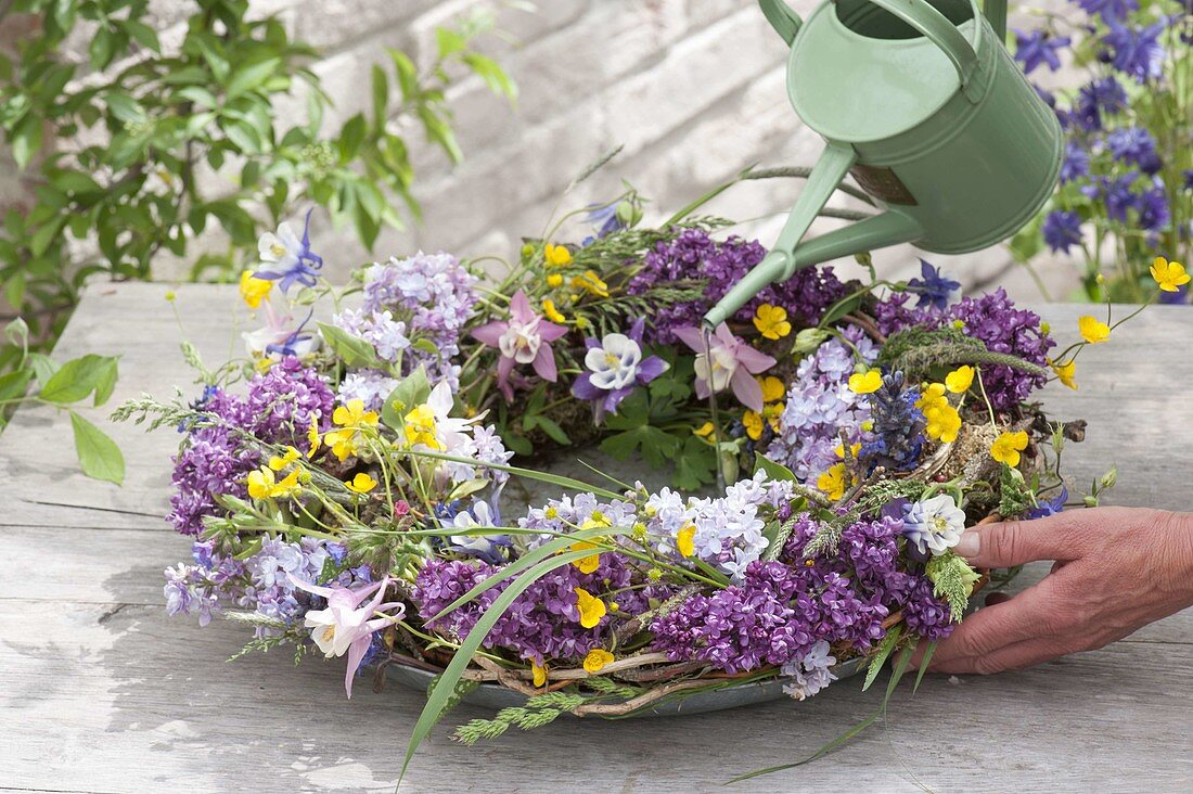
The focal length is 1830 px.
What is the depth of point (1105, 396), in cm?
125.6
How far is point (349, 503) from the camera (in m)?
1.016
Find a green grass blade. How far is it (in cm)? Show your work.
Position in the image: (473, 648)
Endpoints: (398, 783), (568, 552)
Span in pixels = sqrt((568 - 398)^2 + (783 - 552)^2) = 287 px
Actual span: about 13.9 cm
Depth = focal length * actual span / span in pixels = 1830 * 13.9 / 287 = 88.6 cm
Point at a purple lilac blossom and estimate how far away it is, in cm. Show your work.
Position in the image: (720, 280)
Endpoints: (632, 277), (843, 292)
Span in pixels = sqrt((843 - 632)^2 + (292 - 277)^2) = 212 px
Actual span: about 13.1 cm
Depth = focal length * actual span / span in pixels = 1830 * 13.1 / 212 = 113.1 cm
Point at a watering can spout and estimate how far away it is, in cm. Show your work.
Position in the image: (816, 246)
Endpoints: (704, 320), (897, 213)
Span in pixels = sqrt((897 - 704)^2 + (320 - 213)^2) = 221 px
Actual span: about 12.3 cm
Depth = focal length * actual span / span in pixels = 1830 * 12.3 / 221 = 101.9 cm
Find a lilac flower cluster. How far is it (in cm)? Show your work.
Position in the image: (537, 605)
Endpoints: (415, 603), (666, 596)
Span in pixels = sqrt((666 - 415)^2 + (603 - 596)^2) = 251 px
Actual span: about 12.7 cm
Depth = focal length * actual span / span in pixels = 1830 * 12.7 / 251 = 92.6 cm
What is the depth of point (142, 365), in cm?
134.4
